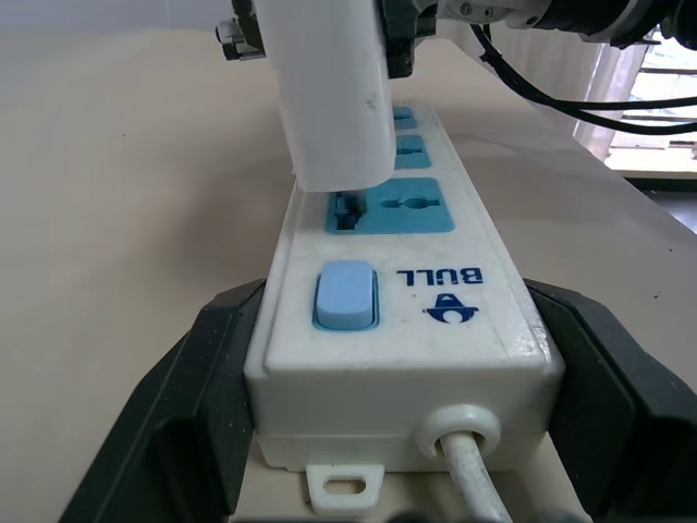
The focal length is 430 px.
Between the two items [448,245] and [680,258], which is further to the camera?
[680,258]

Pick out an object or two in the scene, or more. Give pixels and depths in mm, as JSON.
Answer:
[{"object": "blue socket", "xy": [392, 207], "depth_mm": 124}, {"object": "white charger", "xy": [332, 98], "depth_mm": 81}]

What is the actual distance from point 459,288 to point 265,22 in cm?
6.2

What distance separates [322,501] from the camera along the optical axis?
0.087m

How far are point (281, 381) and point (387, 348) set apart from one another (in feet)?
0.064

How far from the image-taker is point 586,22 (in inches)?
8.82

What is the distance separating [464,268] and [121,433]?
71 mm

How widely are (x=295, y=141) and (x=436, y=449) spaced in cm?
6.8

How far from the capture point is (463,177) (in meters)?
0.139

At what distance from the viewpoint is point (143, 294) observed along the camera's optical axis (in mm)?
145

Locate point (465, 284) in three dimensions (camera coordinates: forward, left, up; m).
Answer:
(0.090, -0.025, -0.005)

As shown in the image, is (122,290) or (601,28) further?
(601,28)

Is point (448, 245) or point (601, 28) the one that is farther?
point (601, 28)

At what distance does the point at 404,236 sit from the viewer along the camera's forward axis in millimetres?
106

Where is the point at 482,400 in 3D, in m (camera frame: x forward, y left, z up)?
(0.078, -0.024, -0.025)

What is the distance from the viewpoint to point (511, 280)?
9.2cm

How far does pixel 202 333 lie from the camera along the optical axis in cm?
7.5

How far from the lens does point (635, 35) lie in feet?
0.758
